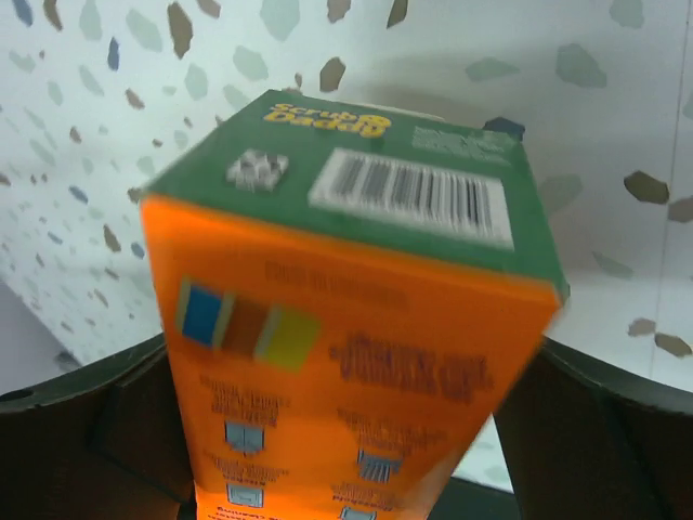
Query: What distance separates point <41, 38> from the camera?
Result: About 20.3 cm.
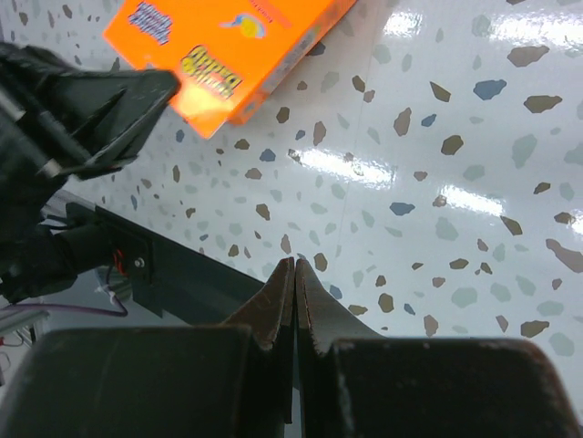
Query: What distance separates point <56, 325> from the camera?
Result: About 73.3 cm.
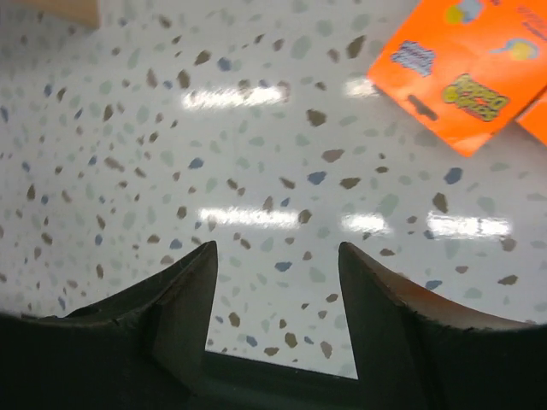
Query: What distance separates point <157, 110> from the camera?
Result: About 36.8 cm.
